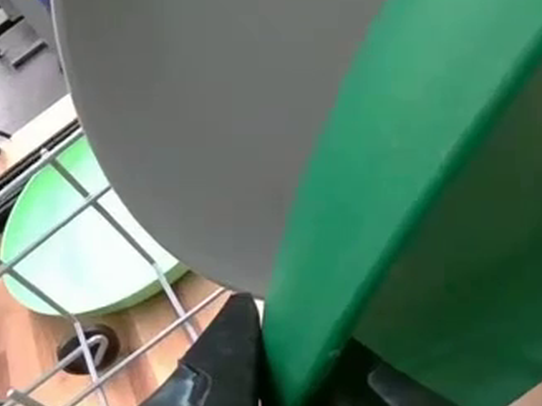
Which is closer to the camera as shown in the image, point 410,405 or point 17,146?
point 410,405

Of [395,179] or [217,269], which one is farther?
[217,269]

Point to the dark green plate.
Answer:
(537,184)

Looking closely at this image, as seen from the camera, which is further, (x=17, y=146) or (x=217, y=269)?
(x=17, y=146)

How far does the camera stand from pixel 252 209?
0.709ft

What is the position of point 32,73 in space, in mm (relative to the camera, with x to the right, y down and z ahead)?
(-1167, -635, 2549)

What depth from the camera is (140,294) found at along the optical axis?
1.273 ft

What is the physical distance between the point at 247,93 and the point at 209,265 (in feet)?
0.218

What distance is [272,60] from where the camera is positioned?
0.648ft

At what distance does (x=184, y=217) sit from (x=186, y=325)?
0.175m

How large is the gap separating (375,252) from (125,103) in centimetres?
14.2

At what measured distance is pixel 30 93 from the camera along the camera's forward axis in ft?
7.916

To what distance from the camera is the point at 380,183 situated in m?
0.065

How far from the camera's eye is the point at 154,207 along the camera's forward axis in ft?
0.651

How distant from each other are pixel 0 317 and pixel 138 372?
180mm

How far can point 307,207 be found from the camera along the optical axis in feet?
0.265

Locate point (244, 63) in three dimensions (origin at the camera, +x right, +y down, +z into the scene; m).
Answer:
(-0.010, -0.050, 0.196)

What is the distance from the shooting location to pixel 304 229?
0.264ft
